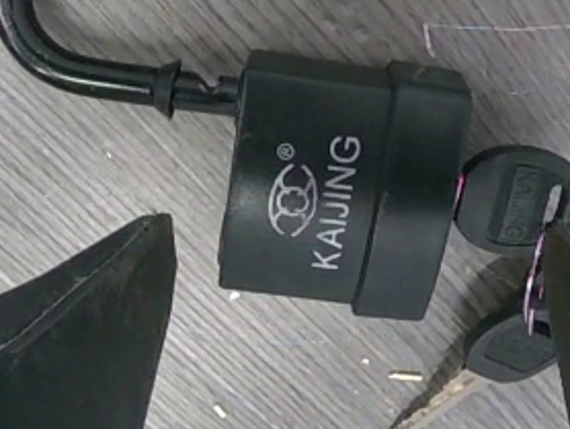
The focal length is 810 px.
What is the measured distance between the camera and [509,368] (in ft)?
0.687

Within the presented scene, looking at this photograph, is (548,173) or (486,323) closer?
(548,173)

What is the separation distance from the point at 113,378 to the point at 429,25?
0.343ft

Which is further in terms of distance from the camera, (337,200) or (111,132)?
(111,132)

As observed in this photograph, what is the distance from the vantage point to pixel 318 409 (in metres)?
0.228

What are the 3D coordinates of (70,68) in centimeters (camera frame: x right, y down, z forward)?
(-4.4, -3.0, 16.9)

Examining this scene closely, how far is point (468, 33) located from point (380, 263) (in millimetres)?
56

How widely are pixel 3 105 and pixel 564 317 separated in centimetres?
12.9

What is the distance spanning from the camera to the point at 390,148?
164mm

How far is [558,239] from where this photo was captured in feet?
0.444

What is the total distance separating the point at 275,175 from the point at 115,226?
0.053 metres

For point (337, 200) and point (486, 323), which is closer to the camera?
point (337, 200)

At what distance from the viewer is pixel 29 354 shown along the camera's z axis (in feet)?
0.305

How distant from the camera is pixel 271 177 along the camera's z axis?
0.168m

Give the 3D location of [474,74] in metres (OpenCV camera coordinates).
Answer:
(0.045, -0.033, 0.185)

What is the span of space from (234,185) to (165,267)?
0.026 metres

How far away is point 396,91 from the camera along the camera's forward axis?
6.37 inches

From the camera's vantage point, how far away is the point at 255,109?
16.3cm

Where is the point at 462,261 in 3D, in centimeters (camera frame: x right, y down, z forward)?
(4.6, 1.2, 20.8)

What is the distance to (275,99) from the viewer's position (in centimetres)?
16.3

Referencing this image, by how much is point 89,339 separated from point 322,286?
7.8 cm
